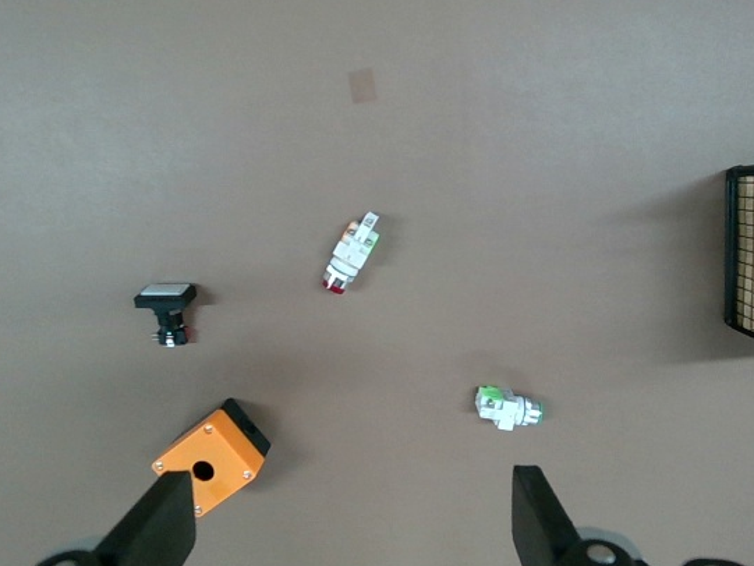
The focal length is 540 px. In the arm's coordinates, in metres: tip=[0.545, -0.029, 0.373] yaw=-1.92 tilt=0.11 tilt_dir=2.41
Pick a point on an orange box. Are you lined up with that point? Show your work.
Orange box: pixel (223, 452)
Spot straight below the gripper: (395, 266)
Offset right in the picture ≈ -0.164 m
Offset up in the picture ≈ -0.165 m
Picture right, in the arm's axes = (cos(yaw), sin(yaw)) = (cos(-1.92), sin(-1.92)) = (-0.342, -0.940)
Picture up, in the arm's axes = (-sin(yaw), cos(yaw)) = (0.940, -0.342)
Move = offset right * picture right + offset up * picture up = -0.164 * (-0.342, -0.940) + (-0.165) * (0.940, -0.342) = (-0.099, 0.211) m
New position = tip + move = (0.545, -0.029) + (-0.099, 0.211) = (0.446, 0.182) m
Distance to move = sqrt((-0.099)^2 + 0.211^2) = 0.233 m
Lined up (within 0.02 m)? 0.233 >= 0.02, so no
